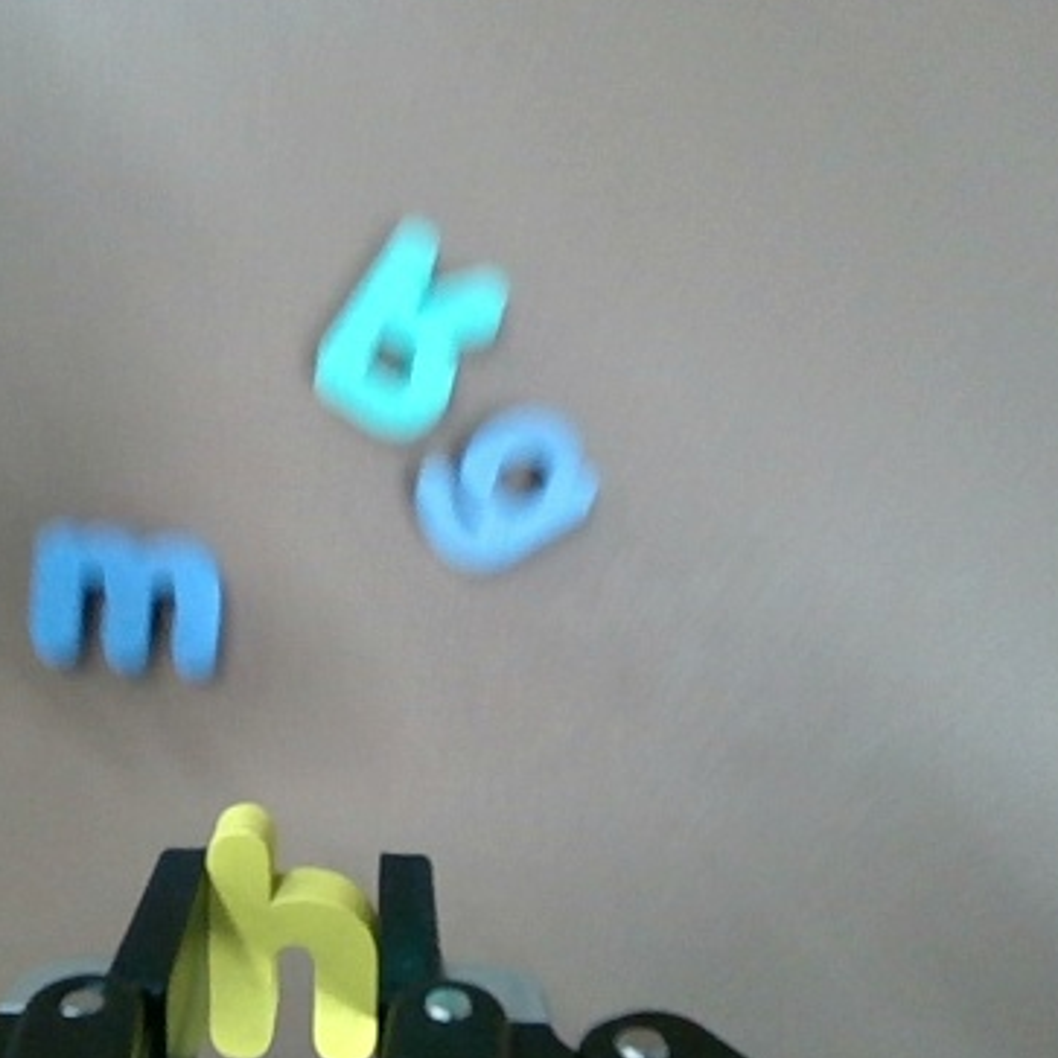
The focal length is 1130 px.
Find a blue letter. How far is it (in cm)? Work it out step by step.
Position in the image: (80, 561)
Opposite edges: (34, 592), (223, 610)
Apparent size = √((223 - 34)² + (610 - 592)²) = 190 px
Real size ≈ 3.7 cm
Distance = focal length · real size / apparent size = 1130 · 3.7 / 190 = 22.0 cm
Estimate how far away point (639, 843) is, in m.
0.238
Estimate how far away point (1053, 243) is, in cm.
22.9
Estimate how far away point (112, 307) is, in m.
0.224
